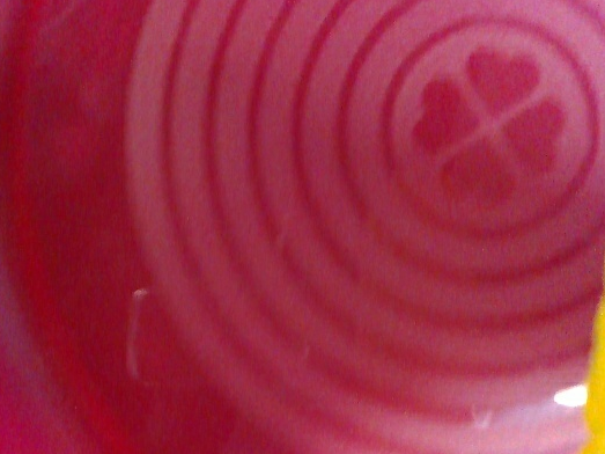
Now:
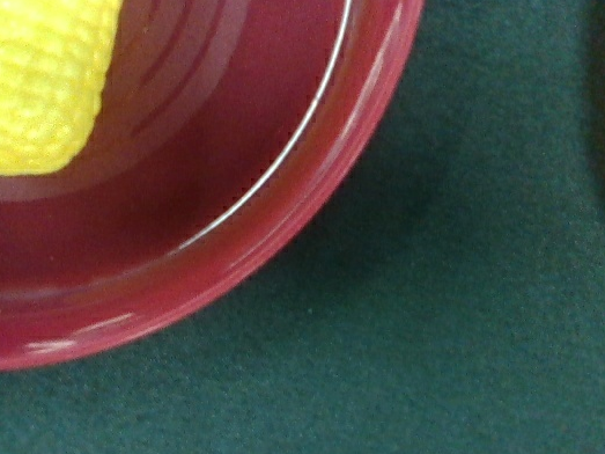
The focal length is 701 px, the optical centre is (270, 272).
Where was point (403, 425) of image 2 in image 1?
out of view
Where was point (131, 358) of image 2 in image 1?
out of view
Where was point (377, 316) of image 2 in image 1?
out of view
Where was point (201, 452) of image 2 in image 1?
out of view
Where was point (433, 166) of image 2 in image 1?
out of view
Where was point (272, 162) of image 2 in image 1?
out of view
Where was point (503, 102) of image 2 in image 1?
out of view
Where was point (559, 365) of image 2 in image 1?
out of view
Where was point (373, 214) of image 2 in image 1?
out of view
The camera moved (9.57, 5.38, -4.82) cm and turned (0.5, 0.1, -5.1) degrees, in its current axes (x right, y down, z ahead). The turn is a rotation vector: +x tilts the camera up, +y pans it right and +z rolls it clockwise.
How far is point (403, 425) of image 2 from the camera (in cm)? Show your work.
Same point in image 1: out of view, so can't triangulate
Depth: about 15.8 cm
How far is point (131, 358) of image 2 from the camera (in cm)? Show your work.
Same point in image 1: out of view, so can't triangulate
Depth: about 16.0 cm
